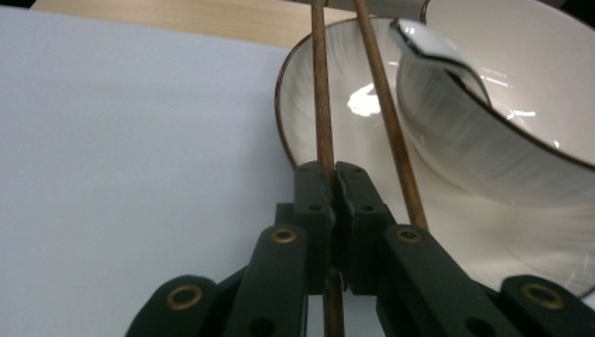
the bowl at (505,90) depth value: 16.7 centimeters
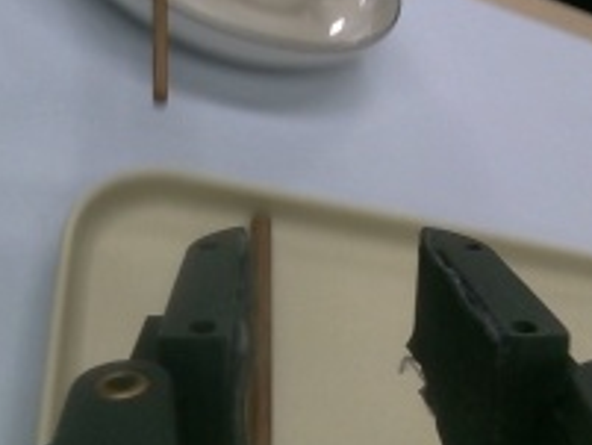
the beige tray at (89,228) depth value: 18.7 centimeters
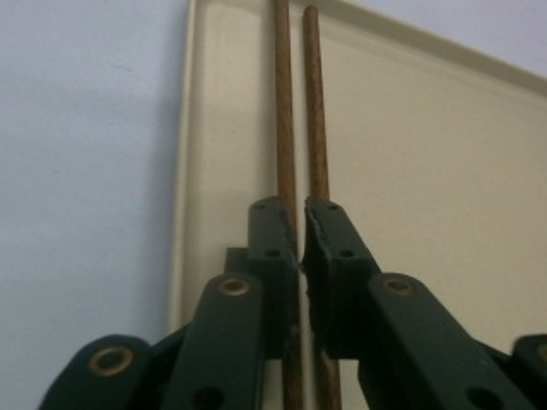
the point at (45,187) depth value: 10.4 centimeters
